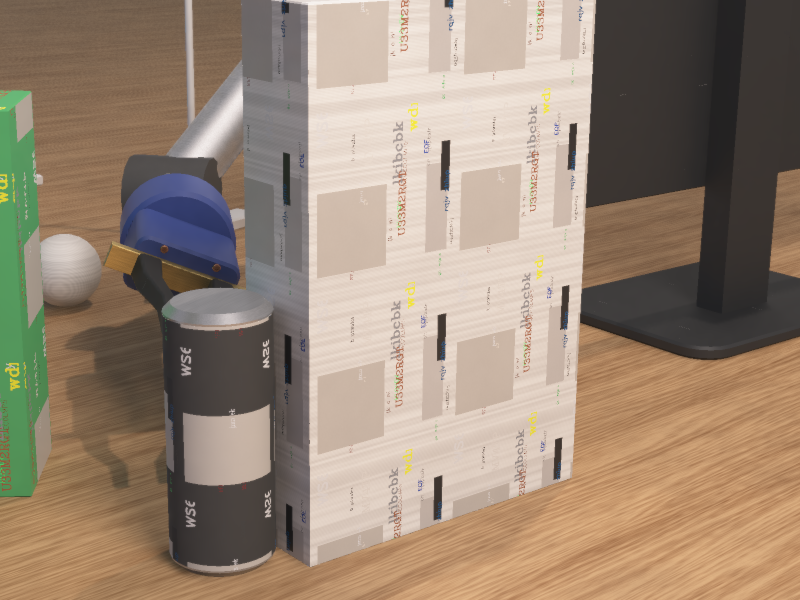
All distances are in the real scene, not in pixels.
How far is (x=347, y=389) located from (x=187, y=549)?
0.360 ft

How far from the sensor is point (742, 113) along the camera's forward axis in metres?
1.086

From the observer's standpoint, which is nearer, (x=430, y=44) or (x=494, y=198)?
(x=430, y=44)

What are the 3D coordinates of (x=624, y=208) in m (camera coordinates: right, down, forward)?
(0.232, -0.094, 1.520)

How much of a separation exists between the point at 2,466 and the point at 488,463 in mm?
264

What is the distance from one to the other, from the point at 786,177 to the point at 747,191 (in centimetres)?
60.7

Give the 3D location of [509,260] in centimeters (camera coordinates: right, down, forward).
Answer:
(5.7, -2.1, 76.8)

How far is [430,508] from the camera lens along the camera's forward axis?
77.3cm

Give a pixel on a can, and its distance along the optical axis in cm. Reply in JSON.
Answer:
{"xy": [220, 430], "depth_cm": 69.3}

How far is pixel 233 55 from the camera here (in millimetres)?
2711

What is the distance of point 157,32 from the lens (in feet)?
10.067

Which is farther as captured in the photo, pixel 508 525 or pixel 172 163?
pixel 172 163

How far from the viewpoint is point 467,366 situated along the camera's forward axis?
766mm

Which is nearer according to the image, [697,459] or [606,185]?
[697,459]

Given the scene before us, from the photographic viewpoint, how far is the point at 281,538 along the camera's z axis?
29.32 inches

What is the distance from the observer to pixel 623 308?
1136 millimetres

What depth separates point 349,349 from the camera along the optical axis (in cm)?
71.2

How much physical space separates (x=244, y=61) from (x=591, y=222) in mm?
804
